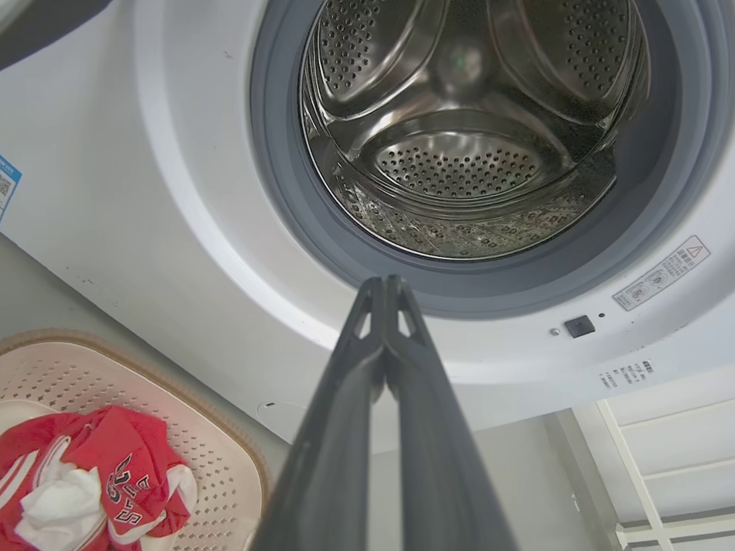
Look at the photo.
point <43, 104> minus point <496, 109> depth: -11.6 inches.
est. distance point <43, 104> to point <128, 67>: 3.9 inches.
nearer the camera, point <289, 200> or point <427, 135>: Point <289, 200>.
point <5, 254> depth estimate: 18.0 inches.
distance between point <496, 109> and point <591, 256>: 15.5 inches.
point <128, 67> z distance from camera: 11.2 inches.
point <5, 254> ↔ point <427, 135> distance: 24.0 inches.
